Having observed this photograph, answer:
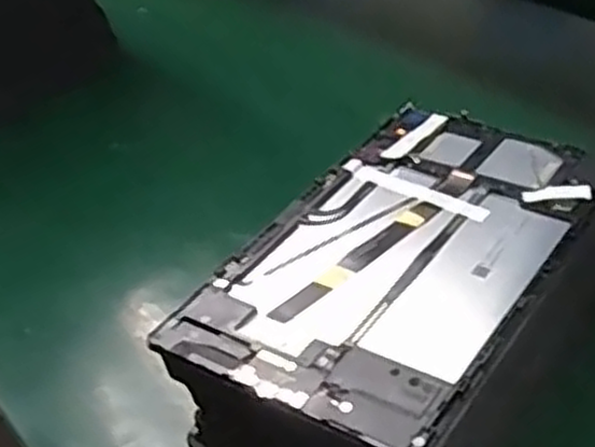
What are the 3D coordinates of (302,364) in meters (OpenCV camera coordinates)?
(0.003, 0.063, 0.364)

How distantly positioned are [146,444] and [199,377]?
101 millimetres

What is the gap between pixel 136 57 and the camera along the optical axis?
98.2 cm

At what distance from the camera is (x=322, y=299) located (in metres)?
0.403

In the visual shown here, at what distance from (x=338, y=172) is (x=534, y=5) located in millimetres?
669

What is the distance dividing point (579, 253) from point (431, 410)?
0.138 metres

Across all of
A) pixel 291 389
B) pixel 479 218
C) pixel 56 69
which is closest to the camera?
pixel 291 389

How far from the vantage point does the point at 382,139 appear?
51.1 centimetres

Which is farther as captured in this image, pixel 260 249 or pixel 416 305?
pixel 260 249

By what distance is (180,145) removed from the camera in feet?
3.556

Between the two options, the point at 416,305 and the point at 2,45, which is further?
the point at 2,45

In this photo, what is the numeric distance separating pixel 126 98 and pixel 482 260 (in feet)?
2.192

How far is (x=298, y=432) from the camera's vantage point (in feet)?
1.361

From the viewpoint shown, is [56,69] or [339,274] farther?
[56,69]

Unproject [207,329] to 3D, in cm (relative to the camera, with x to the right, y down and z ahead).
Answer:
(-4.3, 5.1, 39.6)

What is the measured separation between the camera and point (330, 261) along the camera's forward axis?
1.388 feet

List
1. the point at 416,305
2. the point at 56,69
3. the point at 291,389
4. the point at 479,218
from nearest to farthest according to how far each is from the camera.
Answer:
the point at 291,389, the point at 416,305, the point at 479,218, the point at 56,69

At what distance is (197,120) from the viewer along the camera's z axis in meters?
1.093

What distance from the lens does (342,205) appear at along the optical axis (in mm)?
467

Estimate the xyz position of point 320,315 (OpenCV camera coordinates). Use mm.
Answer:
(11, 44, 394)

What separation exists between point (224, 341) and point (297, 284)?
0.168ft

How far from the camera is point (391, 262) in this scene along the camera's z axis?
0.418 m
